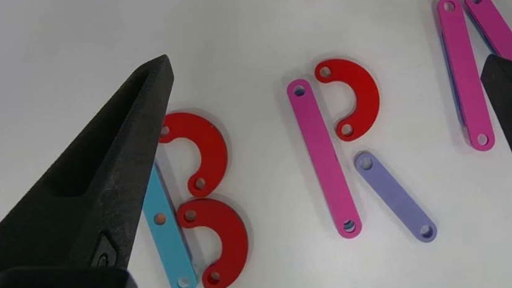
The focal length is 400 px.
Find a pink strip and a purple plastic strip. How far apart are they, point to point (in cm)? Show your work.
Pink strip: at (315, 132), depth ≈ 31.9 cm
Purple plastic strip: at (417, 222), depth ≈ 31.9 cm
Difference across the image ≈ 10.9 cm
Depth difference = 31.9 - 31.9 = 0.0 cm
Distance = √(difference across the image² + depth difference²) = √(10.9² + 0.0²) = 10.9 cm
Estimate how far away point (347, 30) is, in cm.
34.1
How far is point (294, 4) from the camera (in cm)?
34.3
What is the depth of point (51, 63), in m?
0.330
